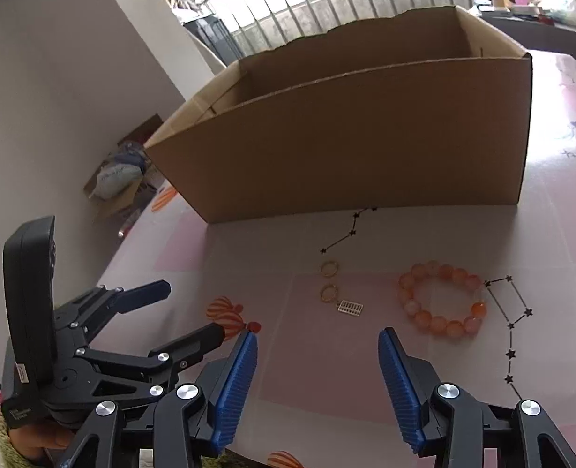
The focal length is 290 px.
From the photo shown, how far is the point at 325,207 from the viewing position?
0.235 metres

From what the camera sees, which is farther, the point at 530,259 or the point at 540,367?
the point at 530,259

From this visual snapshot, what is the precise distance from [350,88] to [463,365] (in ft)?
0.538

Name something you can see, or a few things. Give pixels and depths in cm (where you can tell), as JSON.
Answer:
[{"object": "orange bead bracelet", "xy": [425, 318]}, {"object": "small gold charm", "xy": [351, 308], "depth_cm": 18.2}, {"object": "cardboard box", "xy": [359, 145], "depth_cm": 17.0}]

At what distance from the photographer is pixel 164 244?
346mm

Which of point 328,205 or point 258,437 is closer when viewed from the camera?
point 258,437

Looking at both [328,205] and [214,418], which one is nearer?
[214,418]

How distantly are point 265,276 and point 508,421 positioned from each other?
20.0 cm

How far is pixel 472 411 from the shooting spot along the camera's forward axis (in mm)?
56

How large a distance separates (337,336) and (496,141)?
6.18 inches

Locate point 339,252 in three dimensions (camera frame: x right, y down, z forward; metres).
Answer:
(0.039, 0.013, 0.215)

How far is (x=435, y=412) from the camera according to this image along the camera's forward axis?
0.207ft

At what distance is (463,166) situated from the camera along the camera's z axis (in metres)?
0.154

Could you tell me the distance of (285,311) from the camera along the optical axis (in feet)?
0.670

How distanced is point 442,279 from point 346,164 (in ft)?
0.324

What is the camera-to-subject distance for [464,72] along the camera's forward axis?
0.346 ft

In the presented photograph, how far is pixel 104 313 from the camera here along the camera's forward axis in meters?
0.186

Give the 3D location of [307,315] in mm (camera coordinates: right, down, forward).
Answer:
(13, 56, 193)
